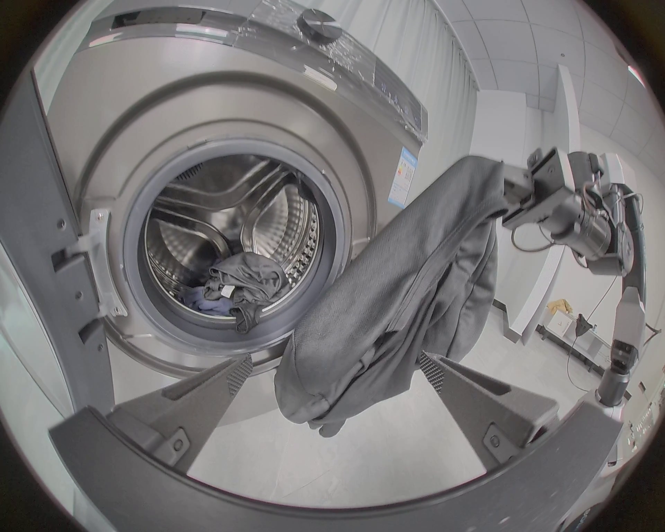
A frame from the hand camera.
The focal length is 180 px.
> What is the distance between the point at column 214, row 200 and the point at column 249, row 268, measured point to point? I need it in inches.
The actual distance between the point at column 214, row 200 and the point at column 249, row 268 is close to 8.0 in.
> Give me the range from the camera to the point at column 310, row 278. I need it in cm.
Looking through the camera, the point at column 310, row 278 is about 37.4 cm away.
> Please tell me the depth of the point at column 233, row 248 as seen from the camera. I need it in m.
Measured from the camera, the point at column 233, row 248 is 0.457 m away.
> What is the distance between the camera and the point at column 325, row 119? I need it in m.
The depth of the point at column 325, row 119 is 0.198 m.
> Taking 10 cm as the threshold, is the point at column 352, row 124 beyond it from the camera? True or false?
true
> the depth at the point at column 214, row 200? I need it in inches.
The estimated depth of the point at column 214, row 200 from the camera is 15.3 in.
